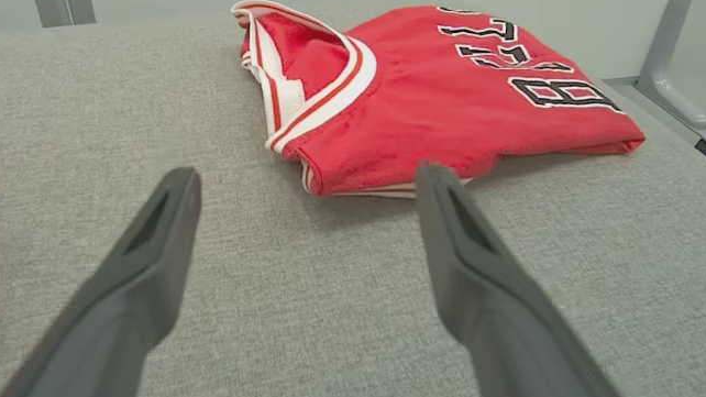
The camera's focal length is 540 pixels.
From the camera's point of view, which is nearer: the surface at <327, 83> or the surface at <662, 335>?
the surface at <662, 335>

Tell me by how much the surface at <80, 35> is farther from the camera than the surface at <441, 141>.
4.7 inches, approximately.

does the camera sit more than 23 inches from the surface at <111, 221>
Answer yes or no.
no

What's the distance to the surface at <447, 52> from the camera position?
Its depth is about 13.8 inches.

